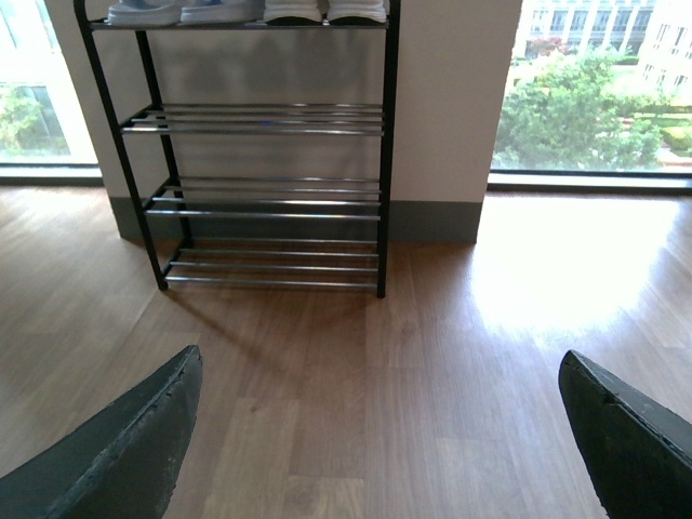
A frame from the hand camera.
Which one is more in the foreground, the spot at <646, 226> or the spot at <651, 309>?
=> spot at <651, 309>
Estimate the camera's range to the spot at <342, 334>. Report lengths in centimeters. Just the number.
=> 85.3
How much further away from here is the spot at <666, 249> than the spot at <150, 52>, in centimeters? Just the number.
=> 25.3
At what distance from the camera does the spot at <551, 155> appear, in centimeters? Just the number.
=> 133.7
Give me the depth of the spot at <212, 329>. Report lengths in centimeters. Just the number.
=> 86.7
